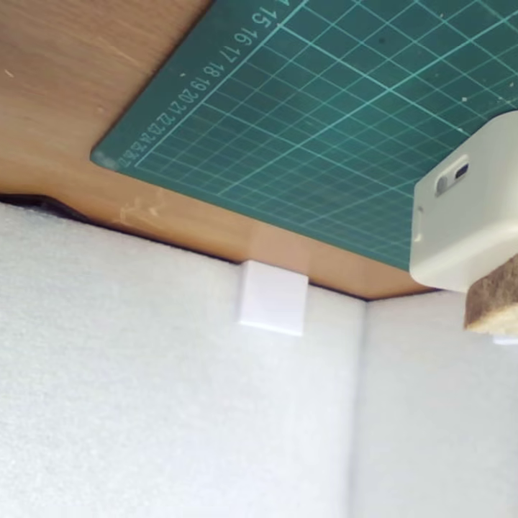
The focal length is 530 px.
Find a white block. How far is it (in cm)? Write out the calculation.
Position in the image: (274, 286)
Opposite edges: (266, 329), (278, 267)
Size in the image = sqrt((278 - 266)**2 + (329 - 267)**2) = 63 px
Actual size ~ 6.3 cm
Depth = focal length * actual size / size in the image = 530 * 6.3 / 63 = 53.0 cm
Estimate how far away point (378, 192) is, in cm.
33.6
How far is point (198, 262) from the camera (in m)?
0.50
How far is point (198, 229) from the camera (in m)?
0.45
